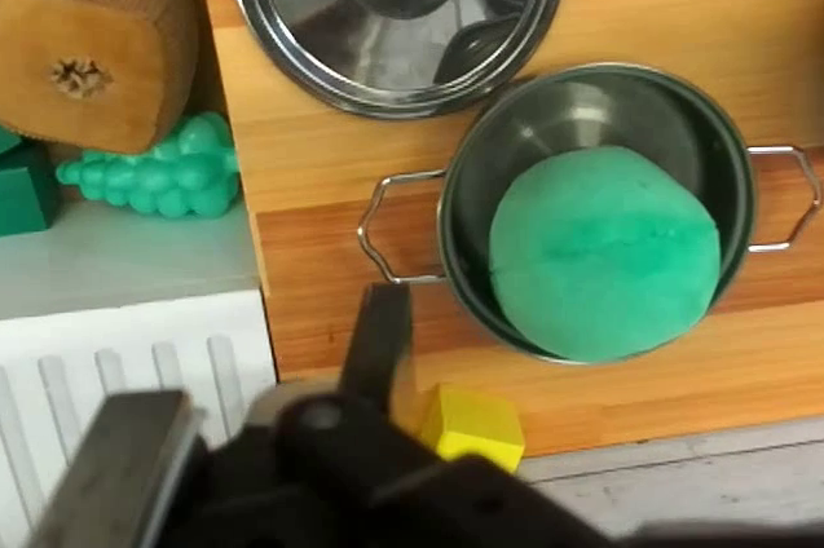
Prompt: Suppose two grippers wait at opposite side edges of the image. Which one, left or right, has the shorter reach to the small metal bowl located at x=607, y=104?
Response: right

Prompt: If I poke the green plush toy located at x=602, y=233 on its left side, will it slide toward the centre of the photo?
Response: no

